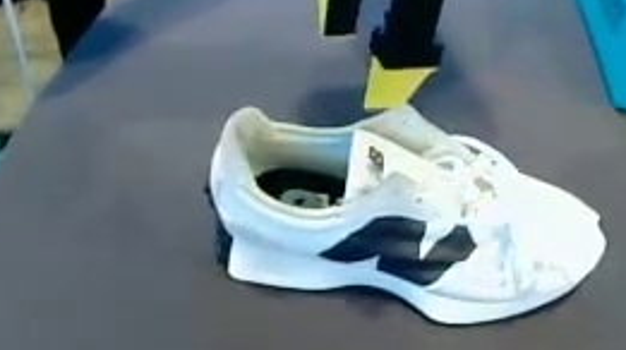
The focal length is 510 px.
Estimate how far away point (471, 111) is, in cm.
48.9
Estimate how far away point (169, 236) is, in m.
0.380
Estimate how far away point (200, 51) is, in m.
0.506
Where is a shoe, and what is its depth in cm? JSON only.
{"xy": [408, 219], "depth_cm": 30.8}
